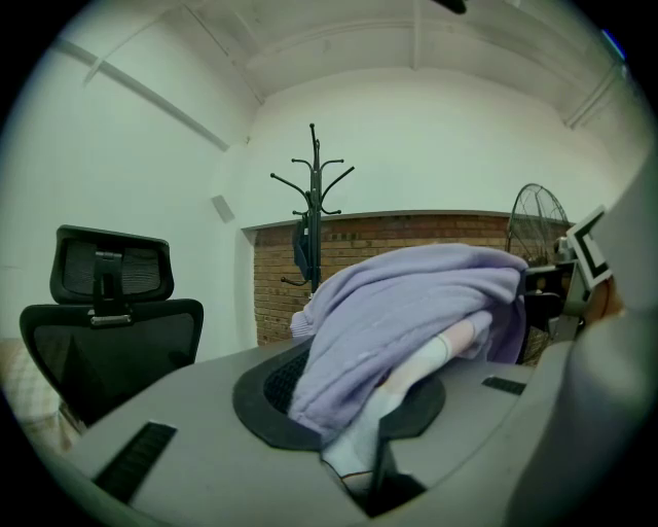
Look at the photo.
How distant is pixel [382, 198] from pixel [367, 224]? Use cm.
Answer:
about 21.3 centimeters
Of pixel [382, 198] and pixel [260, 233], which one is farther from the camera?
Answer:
pixel [260, 233]
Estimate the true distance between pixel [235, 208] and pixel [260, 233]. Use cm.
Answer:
about 28.9 centimeters
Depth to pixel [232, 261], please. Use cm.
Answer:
about 107.6 centimeters
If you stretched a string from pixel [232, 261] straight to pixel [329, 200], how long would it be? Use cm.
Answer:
about 85.1 centimeters
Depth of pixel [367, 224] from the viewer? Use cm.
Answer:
about 101.1 centimeters
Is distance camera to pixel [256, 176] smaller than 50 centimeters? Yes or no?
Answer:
no
